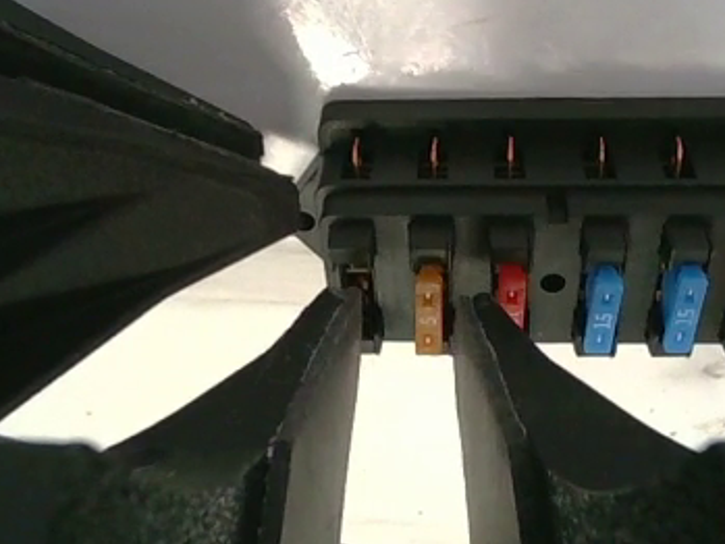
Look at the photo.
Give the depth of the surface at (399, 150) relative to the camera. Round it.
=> 0.16 meters
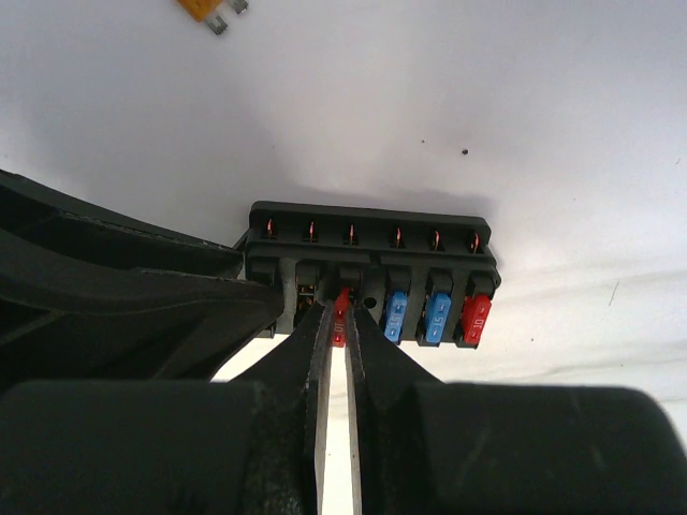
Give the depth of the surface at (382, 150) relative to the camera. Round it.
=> 0.16 meters
